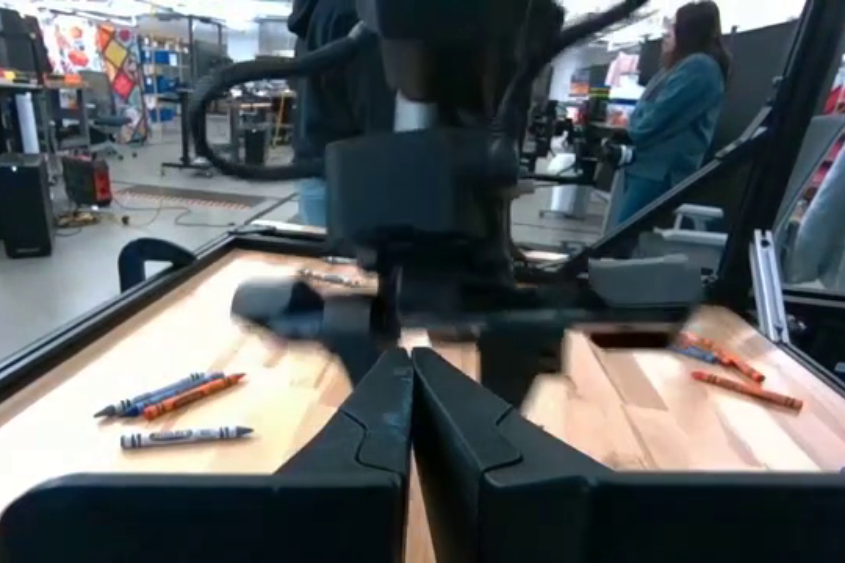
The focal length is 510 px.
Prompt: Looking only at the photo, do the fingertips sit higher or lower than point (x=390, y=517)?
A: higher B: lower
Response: A

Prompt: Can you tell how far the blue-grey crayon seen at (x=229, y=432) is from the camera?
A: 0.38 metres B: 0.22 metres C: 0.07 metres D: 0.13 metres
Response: A

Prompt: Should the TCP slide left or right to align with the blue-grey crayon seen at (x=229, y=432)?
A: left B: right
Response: A

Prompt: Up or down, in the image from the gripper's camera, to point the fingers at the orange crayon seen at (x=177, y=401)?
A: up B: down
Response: B

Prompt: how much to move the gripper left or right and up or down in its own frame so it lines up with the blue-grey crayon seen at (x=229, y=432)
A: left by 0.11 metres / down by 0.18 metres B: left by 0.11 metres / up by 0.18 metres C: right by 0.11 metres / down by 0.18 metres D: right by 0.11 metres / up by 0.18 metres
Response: A

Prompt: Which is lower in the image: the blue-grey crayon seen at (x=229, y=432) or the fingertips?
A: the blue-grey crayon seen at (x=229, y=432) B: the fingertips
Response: A

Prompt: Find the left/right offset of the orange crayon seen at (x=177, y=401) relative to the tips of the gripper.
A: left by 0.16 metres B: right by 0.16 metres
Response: A

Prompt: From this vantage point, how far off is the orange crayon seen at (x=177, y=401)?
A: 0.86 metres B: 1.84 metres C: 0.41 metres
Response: C

